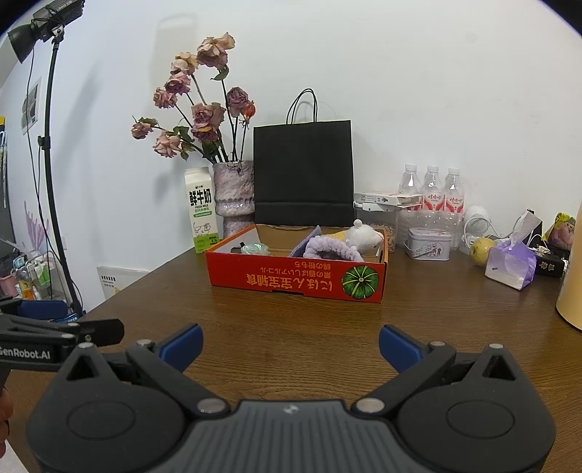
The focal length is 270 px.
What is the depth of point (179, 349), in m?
0.102
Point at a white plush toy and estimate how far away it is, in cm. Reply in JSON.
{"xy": [365, 234], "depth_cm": 44.0}
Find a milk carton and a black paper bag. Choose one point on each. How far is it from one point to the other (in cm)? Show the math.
Milk carton: at (202, 215), depth ~ 70.5 cm
Black paper bag: at (303, 170), depth ~ 63.9 cm
Difference across the image ~ 29.1 cm
Depth difference = 70.5 - 63.9 = 6.6 cm
Total distance = sqrt(difference across the image**2 + depth difference**2) = sqrt(29.1**2 + 6.6**2) = 29.8 cm
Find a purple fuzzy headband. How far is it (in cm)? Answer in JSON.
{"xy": [329, 249], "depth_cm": 43.6}
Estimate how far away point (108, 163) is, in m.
0.920
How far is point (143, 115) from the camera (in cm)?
80.8
